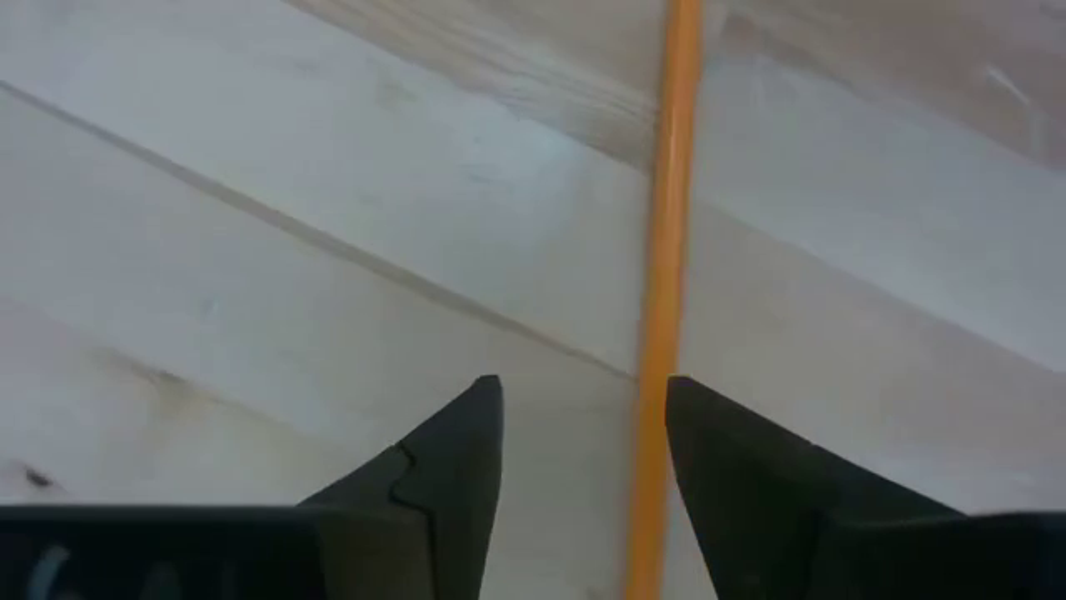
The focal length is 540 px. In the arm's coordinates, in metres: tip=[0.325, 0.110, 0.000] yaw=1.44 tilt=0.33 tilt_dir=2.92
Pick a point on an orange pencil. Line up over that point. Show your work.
Orange pencil: at (665, 284)
Spot straight below the gripper: (577, 380)
Gap right in the picture ≈ 0.020 m
Gap up in the picture ≈ 0.022 m
Picture right, in the arm's axes = (cos(yaw), sin(yaw)) = (cos(1.44), sin(1.44)) = (0.130, 0.991)
Picture up, in the arm's axes = (-sin(yaw), cos(yaw)) = (-0.991, 0.130)
Move = gap right * picture right + gap up * picture up = 0.020 * (0.130, 0.991) + 0.022 * (-0.991, 0.130) = (-0.019, 0.023) m
New position = tip + move = (0.325, 0.110) + (-0.019, 0.023) = (0.306, 0.133) m
Length of the move = sqrt((-0.019)^2 + 0.023^2) = 0.030 m
Lined up before moving (within 0.02 m)? 0.030 >= 0.02, so no
